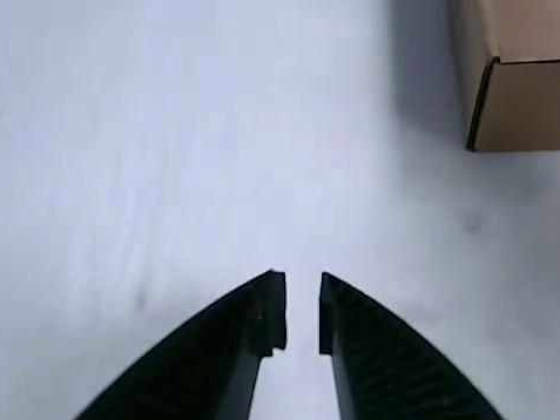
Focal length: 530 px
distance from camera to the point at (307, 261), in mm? Around 198 millimeters
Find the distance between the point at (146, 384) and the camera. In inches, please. Around 3.7 inches
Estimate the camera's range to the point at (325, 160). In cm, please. Around 22.1 centimeters
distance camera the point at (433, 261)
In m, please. Around 0.189 meters
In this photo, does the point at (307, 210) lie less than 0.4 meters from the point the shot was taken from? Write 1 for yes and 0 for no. 1
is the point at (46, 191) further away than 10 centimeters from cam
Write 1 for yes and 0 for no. 1
